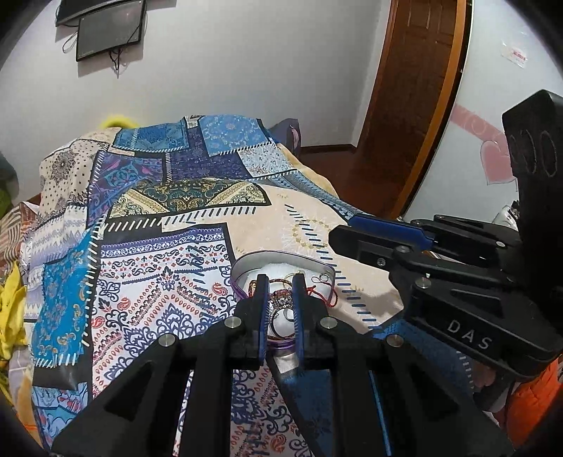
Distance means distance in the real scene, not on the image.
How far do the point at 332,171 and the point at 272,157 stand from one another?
1.274 metres

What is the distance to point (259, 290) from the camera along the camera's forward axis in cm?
10.4

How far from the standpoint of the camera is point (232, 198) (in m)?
0.307

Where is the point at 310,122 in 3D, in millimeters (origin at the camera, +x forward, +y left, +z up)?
(1654, -237, 874)

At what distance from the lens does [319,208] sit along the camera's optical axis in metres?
0.328

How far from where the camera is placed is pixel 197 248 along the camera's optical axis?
0.235 meters

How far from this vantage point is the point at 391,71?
1.336m

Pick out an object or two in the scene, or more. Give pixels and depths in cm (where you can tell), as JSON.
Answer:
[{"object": "wooden door", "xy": [411, 88], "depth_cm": 124.7}, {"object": "red cord bracelet", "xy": [322, 291]}]

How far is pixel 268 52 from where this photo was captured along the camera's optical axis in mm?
1073

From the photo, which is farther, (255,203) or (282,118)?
(282,118)

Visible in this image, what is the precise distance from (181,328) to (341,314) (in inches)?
6.14

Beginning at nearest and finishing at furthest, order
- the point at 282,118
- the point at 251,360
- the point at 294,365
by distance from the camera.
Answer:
1. the point at 251,360
2. the point at 294,365
3. the point at 282,118

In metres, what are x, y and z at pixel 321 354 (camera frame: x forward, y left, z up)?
(0.064, -0.014, -0.044)

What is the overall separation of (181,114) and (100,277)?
49.77 inches

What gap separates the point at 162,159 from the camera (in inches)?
20.73

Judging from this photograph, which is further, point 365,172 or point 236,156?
point 365,172

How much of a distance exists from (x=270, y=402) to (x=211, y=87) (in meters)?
1.439

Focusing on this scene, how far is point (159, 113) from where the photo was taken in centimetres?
101.3
